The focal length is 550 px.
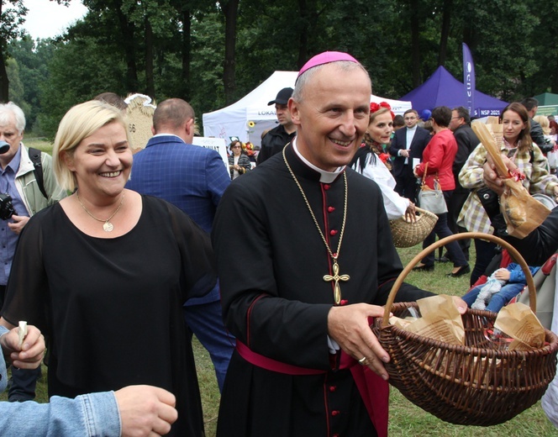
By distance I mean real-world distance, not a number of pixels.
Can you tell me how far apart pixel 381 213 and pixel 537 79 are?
36.0 meters

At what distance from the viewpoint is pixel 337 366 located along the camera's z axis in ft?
5.66

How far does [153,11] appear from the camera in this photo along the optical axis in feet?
67.4

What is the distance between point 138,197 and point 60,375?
83 cm

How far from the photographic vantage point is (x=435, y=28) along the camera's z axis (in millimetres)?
30750

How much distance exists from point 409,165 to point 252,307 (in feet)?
25.3

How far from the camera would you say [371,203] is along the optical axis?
211 cm

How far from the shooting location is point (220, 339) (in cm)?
355

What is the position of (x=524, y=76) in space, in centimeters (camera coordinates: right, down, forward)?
(1415, -820, 3183)

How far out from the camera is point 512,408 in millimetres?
1477

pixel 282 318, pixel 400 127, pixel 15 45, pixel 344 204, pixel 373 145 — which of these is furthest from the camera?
pixel 15 45

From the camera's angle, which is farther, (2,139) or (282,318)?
(2,139)

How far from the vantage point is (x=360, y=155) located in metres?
4.92

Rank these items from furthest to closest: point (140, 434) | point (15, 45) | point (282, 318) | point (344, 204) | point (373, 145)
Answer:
point (15, 45)
point (373, 145)
point (344, 204)
point (282, 318)
point (140, 434)

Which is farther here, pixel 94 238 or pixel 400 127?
pixel 400 127

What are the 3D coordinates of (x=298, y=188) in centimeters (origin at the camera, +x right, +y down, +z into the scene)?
(7, -11, 198)

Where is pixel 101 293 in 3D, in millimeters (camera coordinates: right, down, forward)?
(-724, 306, 2252)

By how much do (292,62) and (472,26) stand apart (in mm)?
8712

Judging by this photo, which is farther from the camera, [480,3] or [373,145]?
[480,3]

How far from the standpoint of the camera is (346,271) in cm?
191

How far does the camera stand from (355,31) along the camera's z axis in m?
23.3

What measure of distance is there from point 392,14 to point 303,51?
445cm

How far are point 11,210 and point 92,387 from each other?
6.26ft
